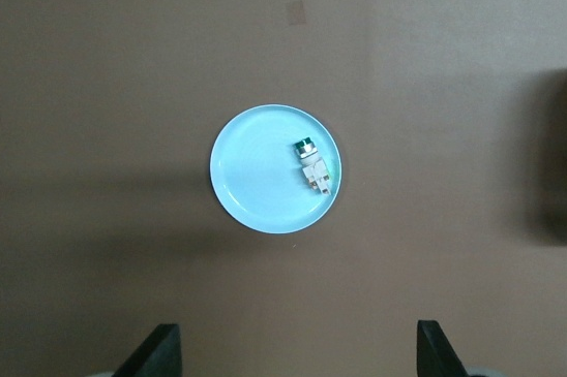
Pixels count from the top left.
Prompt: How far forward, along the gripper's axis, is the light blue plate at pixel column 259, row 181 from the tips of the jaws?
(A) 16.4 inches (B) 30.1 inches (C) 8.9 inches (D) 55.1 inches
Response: A

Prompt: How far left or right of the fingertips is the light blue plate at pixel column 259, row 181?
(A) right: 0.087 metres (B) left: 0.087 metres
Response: B

